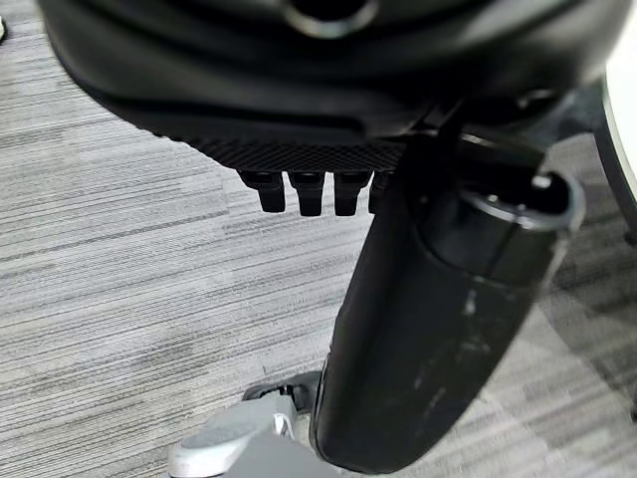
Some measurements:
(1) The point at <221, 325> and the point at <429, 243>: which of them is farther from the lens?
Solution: The point at <221, 325>
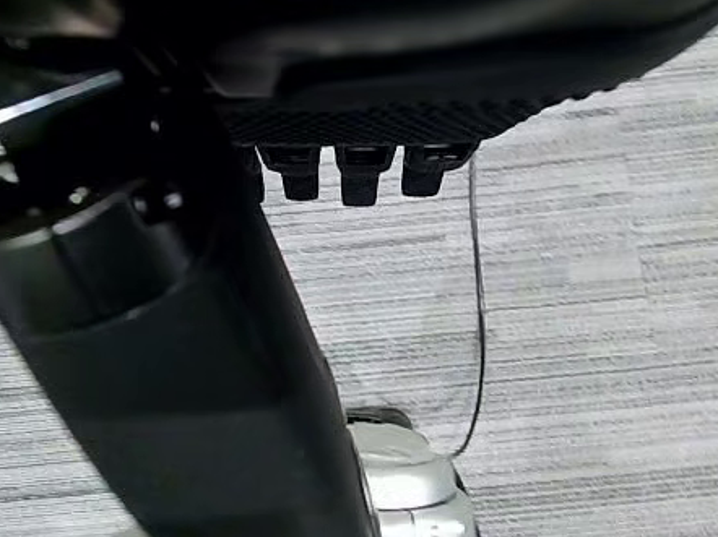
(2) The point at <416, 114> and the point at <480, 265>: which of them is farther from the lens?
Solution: The point at <480, 265>
